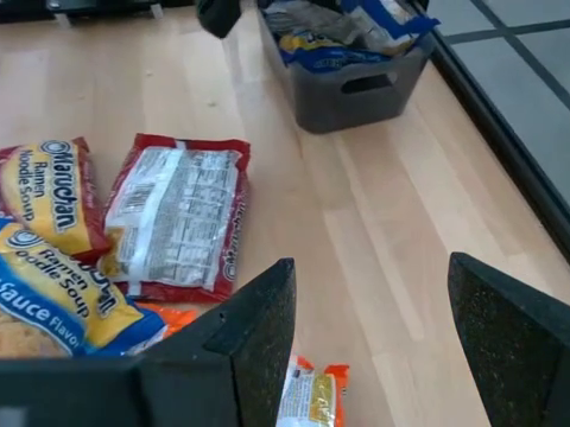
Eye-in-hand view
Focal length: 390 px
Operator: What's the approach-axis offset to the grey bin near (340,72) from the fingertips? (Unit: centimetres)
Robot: 25.5 centimetres
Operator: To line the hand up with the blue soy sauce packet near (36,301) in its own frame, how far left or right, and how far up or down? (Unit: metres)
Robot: 0.184 metres to the left / 0.072 metres down
